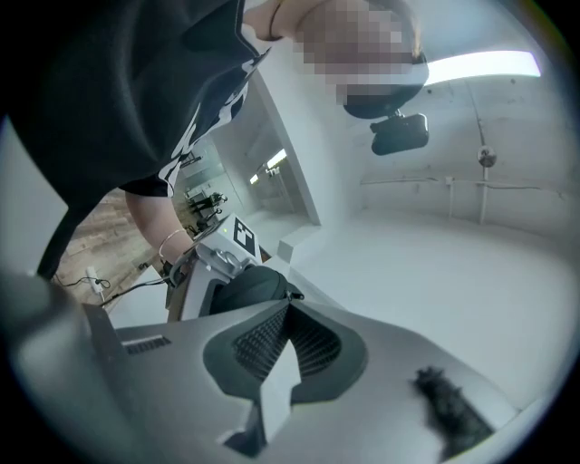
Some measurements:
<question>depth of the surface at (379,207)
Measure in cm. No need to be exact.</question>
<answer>194cm</answer>
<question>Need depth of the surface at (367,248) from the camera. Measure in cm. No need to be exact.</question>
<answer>133cm</answer>
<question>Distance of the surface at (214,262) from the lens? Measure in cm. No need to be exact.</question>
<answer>14cm</answer>
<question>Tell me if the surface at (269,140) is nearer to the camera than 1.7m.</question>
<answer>No</answer>
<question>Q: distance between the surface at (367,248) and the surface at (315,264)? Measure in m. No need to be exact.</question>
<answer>0.59m</answer>
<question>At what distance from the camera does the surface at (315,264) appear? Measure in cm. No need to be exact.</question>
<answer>151cm</answer>
